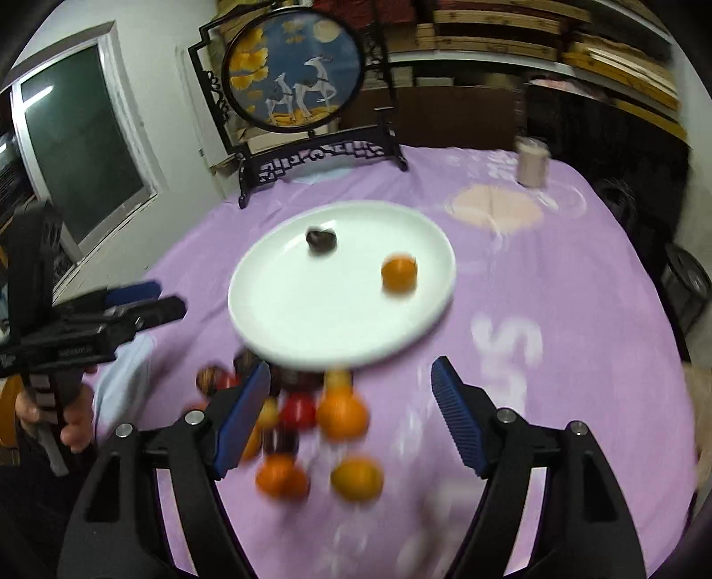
A list sorted from nearest to farthest from the camera puts the dark fruit seen at 321,239 before the red fruit seen at 297,411. Is that order wrong or correct? -> wrong
Sorting the image centre and the pale cup seen at 532,163 by x descending, which comes first, the centre or the object? -> the object
For someone standing behind the camera and looking the same way, is the pinkish coaster seen at 494,209 to their right or left? -> right
If the right half of the photo were blacked out, could you still see the pale cup seen at 532,163? -> no
